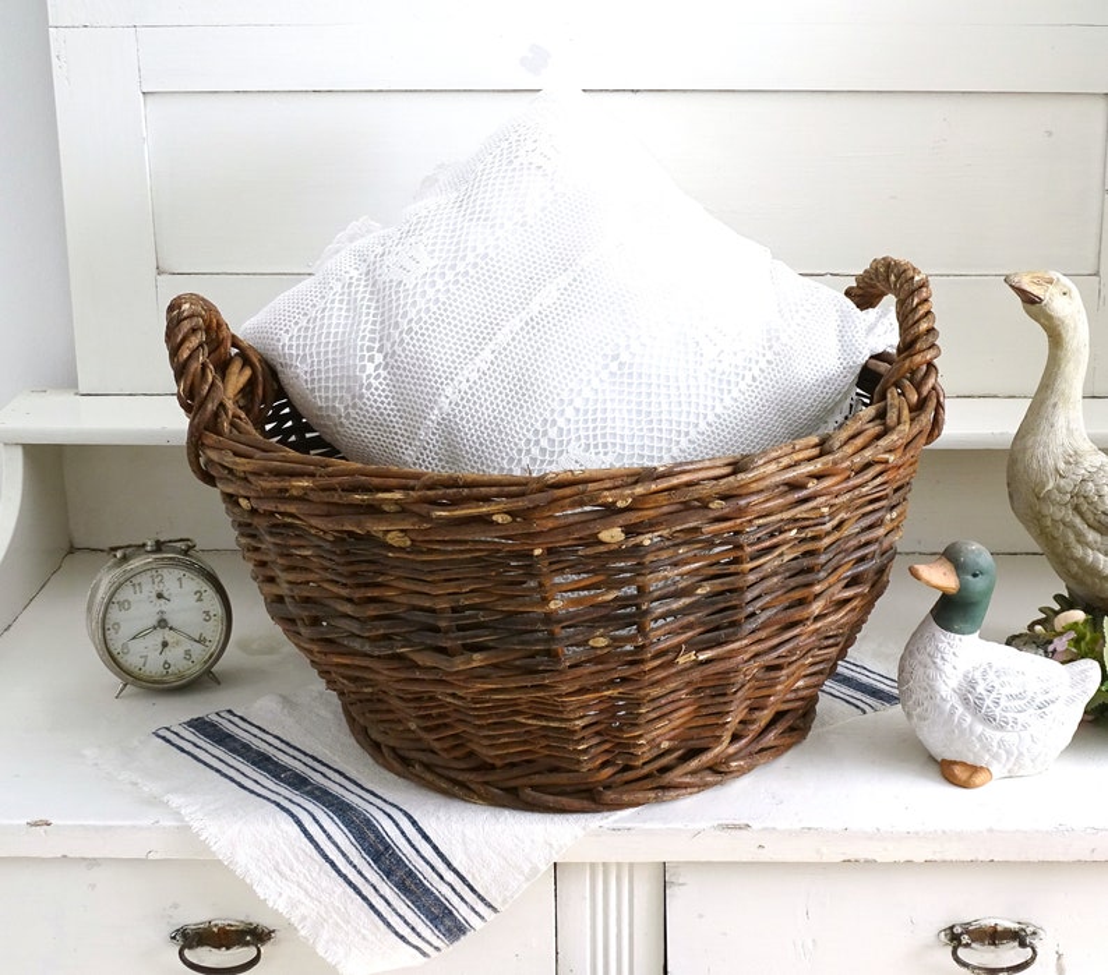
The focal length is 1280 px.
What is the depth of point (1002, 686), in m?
0.815
